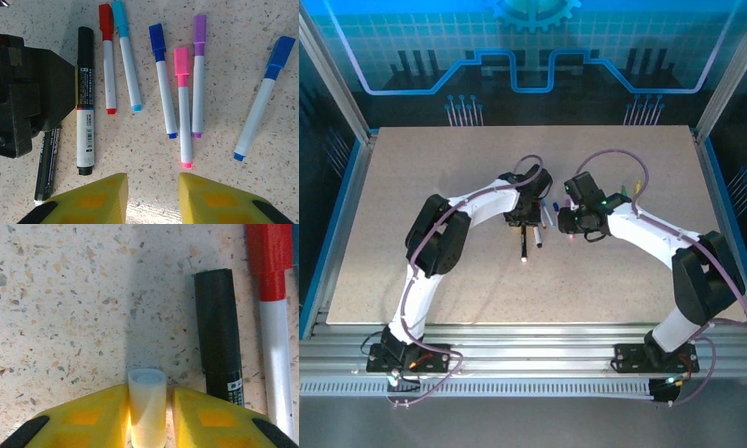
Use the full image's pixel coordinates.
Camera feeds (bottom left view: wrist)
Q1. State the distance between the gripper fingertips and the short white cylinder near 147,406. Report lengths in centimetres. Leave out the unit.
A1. 1.1

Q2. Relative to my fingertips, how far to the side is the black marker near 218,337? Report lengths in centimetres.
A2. right: 2.5

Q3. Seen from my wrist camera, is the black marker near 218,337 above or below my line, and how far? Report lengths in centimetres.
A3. up: 3.3

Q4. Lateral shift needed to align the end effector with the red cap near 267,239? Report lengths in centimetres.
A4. right: 4.0

